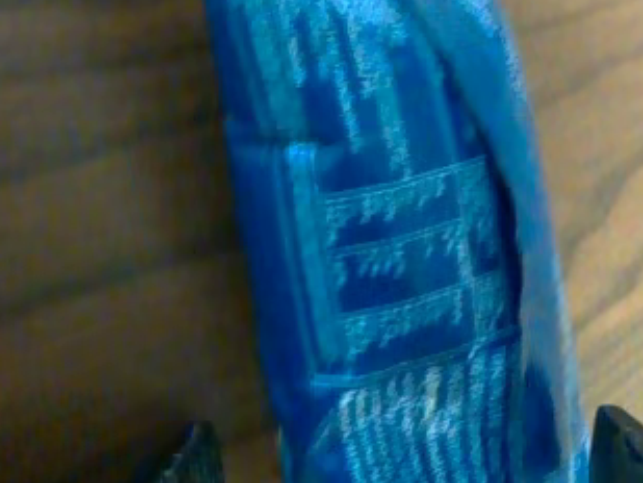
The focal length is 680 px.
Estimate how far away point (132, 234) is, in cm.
9.1
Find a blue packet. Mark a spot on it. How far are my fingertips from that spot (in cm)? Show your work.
Where the fingertips would meet: at (385, 474), depth ≈ 9.5 cm
Blue packet: at (419, 361), depth ≈ 8.7 cm
Forward = object depth − fingertip depth = 8.7 − 9.5 = -0.8 cm
Right of the fingertips ≈ 0.4 cm
Down from the fingertips ≈ -1.8 cm
Total distance = √(forward² + right² + down²) = √((-0.8)² + 0.4² + (-1.8)²) = 2.0 cm
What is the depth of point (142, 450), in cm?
9.3
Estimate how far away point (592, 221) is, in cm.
15.3
